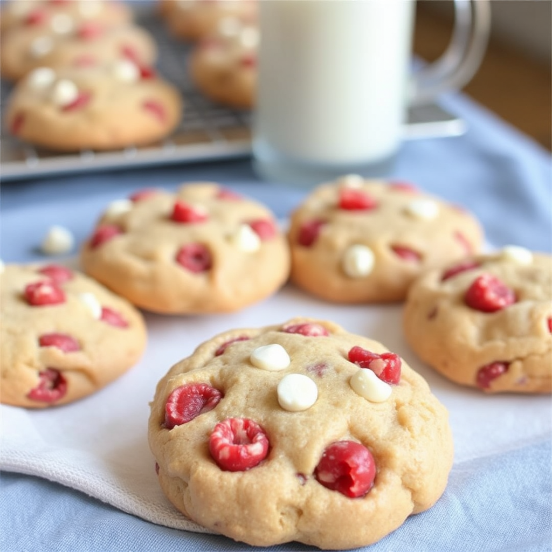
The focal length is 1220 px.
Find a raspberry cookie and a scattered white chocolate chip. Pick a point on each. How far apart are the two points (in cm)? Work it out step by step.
Raspberry cookie: at (188, 250), depth ~ 40.4 cm
Scattered white chocolate chip: at (370, 386), depth ~ 32.1 cm
Gap across the image ~ 6.5 cm
Depth gap = 40.4 - 32.1 = 8.3 cm
Total distance = sqrt(gap across the image**2 + depth gap**2) = sqrt(6.5**2 + 8.3**2) = 10.5 cm
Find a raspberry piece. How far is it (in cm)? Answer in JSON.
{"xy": [237, 444], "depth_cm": 31.1}
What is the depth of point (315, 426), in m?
0.312
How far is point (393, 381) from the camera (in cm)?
33.2
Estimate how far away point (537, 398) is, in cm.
36.9
